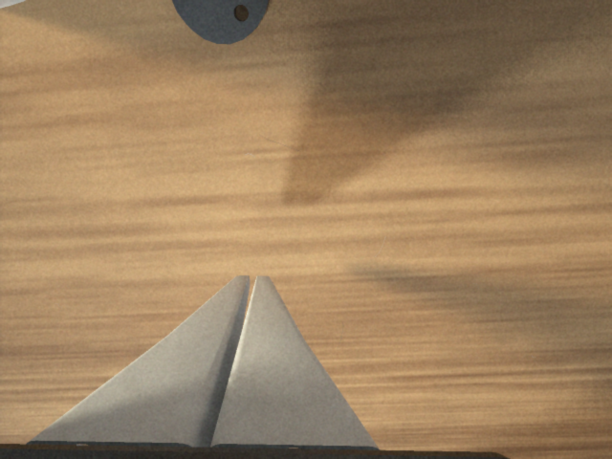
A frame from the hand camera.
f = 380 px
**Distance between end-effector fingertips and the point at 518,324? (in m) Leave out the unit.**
0.119

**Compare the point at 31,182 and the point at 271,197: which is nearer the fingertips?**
point at 271,197

